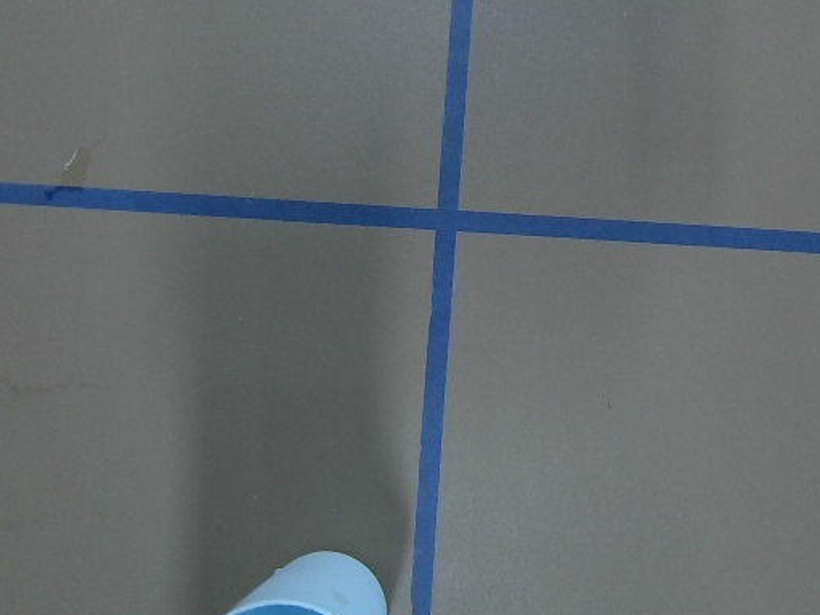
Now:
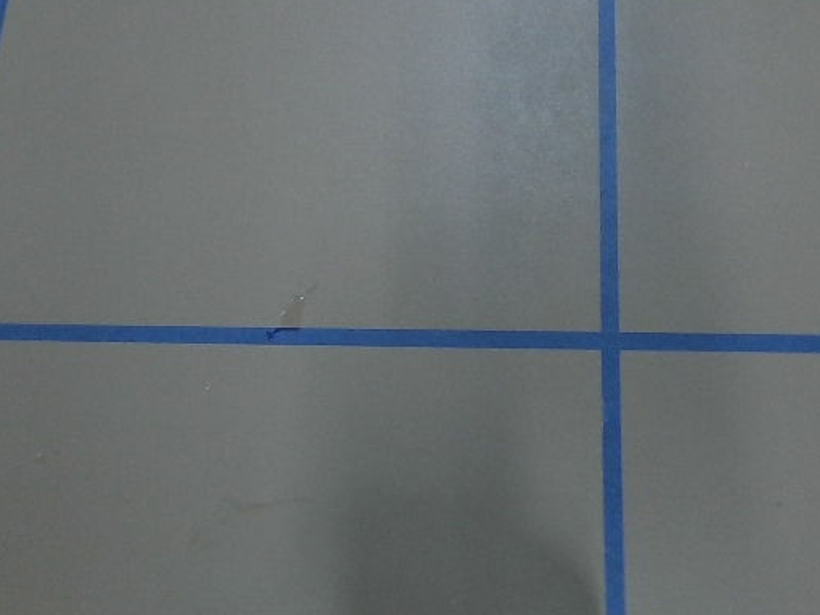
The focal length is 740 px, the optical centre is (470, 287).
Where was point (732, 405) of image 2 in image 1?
[574, 299]
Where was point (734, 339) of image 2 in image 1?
[584, 225]
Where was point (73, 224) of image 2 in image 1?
out of view
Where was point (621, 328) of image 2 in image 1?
[461, 206]
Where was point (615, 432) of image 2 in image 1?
[443, 323]
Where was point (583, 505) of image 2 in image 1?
[402, 400]
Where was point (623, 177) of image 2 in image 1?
[477, 23]
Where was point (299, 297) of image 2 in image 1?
[83, 151]
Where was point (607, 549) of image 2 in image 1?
[424, 448]
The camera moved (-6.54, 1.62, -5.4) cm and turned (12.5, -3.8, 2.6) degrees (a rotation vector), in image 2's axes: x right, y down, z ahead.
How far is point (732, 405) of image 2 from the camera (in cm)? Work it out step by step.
Match in image 1: (574, 299)
Lens distortion: small
Without the rotation = (574, 299) rotated by (-12.5, 3.8, -2.6) degrees = (633, 459)
Parallax in x = 633 − 732 = -99 px
Pixels from centre = 633 − 470 = 163 px
Depth = (focal length × move right − pixels from centre × move ahead) / parallax = (740 × (-6.54) − 163 × (-5.4)) / (-99) = (-4839.6 − (-880.2)) / (-99) = -3959.4 / (-99) = 40.0 cm
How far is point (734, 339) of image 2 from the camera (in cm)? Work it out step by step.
Match in image 1: (584, 225)
Lens distortion: small
Without the rotation = (584, 225) rotated by (-12.5, 3.8, -2.6) degrees = (636, 381)
Parallax in x = 636 − 734 = -98 px
Pixels from centre = 636 − 470 = 166 px
Depth = (focal length × move right − pixels from centre × move ahead) / parallax = (740 × (-6.54) − 166 × (-5.4)) / (-98) = (-4839.6 − (-896.4)) / (-98) = -3943.2 / (-98) = 40.2 cm
